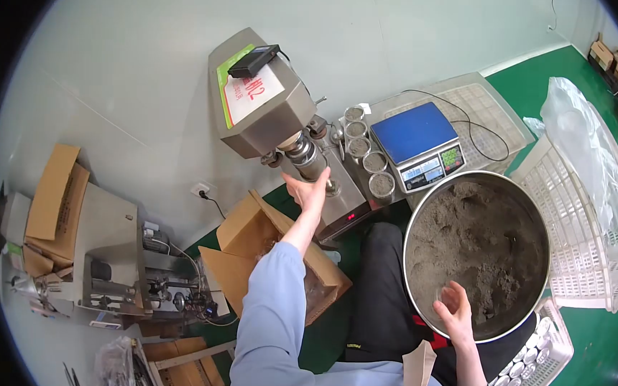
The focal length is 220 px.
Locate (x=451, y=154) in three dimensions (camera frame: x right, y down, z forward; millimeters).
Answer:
(486, -141, 647)

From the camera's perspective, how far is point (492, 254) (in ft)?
1.851

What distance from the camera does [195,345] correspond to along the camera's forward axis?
1.146 m

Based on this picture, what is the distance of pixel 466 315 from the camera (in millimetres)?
321

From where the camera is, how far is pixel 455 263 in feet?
2.282

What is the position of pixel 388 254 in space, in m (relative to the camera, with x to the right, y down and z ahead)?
(0.200, 0.154, 0.525)

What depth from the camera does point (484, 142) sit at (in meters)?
0.691

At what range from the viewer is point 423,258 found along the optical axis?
74.1 centimetres

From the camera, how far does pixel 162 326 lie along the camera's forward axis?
3.839 ft

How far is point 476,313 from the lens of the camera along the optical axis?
1.838 feet

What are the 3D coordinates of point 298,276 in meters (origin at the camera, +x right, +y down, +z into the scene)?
(-0.022, 0.170, 0.432)

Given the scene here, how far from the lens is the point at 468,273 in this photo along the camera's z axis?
645 millimetres
